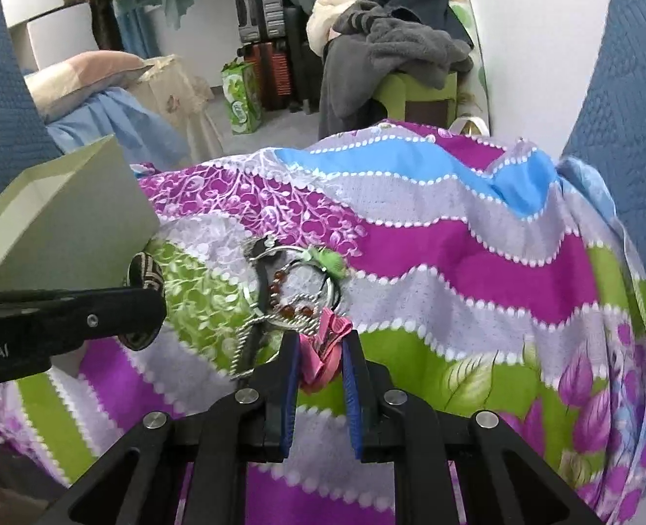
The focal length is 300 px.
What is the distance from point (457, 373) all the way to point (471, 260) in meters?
0.10

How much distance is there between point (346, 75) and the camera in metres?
0.59

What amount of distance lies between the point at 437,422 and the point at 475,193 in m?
0.25

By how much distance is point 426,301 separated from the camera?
183 millimetres

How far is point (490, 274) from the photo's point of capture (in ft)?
0.71

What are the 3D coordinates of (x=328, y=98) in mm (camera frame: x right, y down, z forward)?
(16, -442, 725)

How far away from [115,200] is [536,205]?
392 mm

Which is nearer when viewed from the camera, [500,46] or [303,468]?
[303,468]

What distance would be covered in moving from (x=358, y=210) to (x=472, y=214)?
0.11 metres

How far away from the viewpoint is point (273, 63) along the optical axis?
4.421 ft

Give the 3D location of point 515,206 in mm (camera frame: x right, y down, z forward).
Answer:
(194, -56, 255)

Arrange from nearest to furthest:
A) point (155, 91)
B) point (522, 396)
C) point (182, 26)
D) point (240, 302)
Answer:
point (522, 396) → point (240, 302) → point (155, 91) → point (182, 26)

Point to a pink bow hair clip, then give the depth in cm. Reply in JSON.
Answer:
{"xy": [324, 351], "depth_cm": 11.5}

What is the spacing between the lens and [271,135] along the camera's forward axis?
4.471 feet

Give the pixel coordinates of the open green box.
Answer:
(55, 224)

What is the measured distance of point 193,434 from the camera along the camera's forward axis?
6.6 centimetres

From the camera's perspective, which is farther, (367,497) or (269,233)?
(269,233)

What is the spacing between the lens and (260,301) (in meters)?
0.21

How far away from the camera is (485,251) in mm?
232
